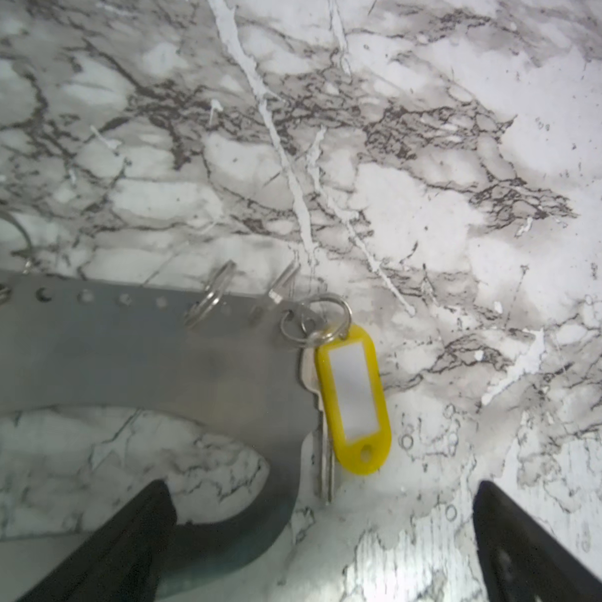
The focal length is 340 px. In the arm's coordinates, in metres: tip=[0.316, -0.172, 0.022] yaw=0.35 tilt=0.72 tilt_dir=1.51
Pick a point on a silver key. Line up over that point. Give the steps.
Silver key: at (325, 464)
Spot straight below the gripper: (296, 483)
Gap right in the image ~ 0.010 m
Gap up in the image ~ 0.005 m
Image right, in the arm's axes = (cos(yaw), sin(yaw)) = (cos(0.35), sin(0.35)) = (0.939, 0.343)
Image up, in the arm's axes = (-sin(yaw), cos(yaw)) = (-0.343, 0.939)
Move = gap right * image right + gap up * image up = 0.010 * (0.939, 0.343) + 0.005 * (-0.343, 0.939) = (0.008, 0.008) m
Goal = tip + move = (0.316, -0.172) + (0.008, 0.008) = (0.324, -0.164) m
Length of the move = sqrt(0.008**2 + 0.008**2) = 0.011 m
Lined up to begin with (within 0.02 m)? 0.011 < 0.02, so yes
